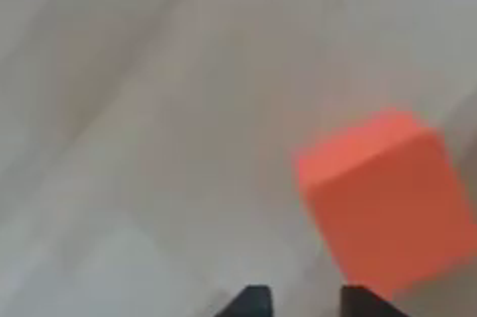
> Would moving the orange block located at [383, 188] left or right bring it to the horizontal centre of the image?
left
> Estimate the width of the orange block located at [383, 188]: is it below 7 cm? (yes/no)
Yes.
